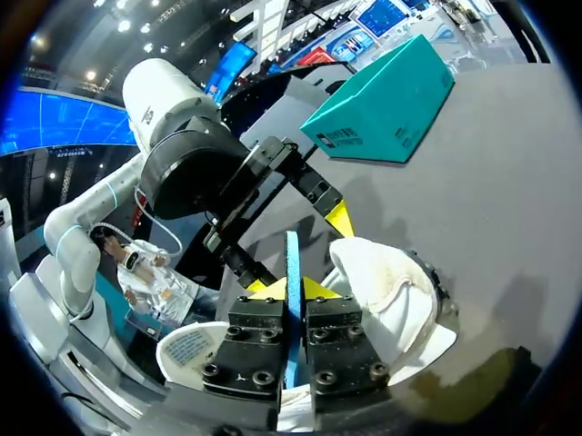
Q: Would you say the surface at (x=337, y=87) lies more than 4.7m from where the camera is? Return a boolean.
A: false
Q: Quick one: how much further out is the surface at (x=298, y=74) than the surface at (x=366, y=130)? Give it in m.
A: approx. 1.89m
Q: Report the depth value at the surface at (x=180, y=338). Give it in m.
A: approx. 0.09m
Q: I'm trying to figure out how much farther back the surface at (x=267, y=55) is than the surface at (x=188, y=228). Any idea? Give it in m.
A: approx. 2.66m
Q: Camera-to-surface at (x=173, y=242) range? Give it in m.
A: approx. 2.46m
